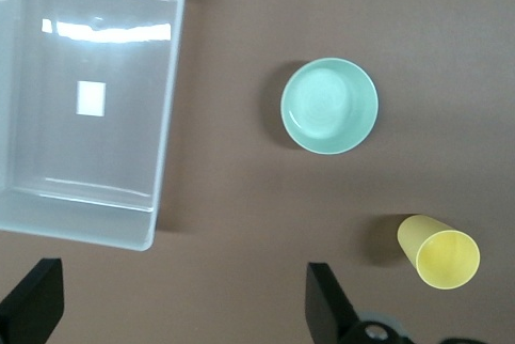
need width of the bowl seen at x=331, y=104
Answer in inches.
4.8 inches
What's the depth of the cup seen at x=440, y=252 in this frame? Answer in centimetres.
54.3 centimetres
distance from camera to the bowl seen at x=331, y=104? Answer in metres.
0.555 metres
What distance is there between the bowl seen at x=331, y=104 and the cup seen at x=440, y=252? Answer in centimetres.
24.4 centimetres
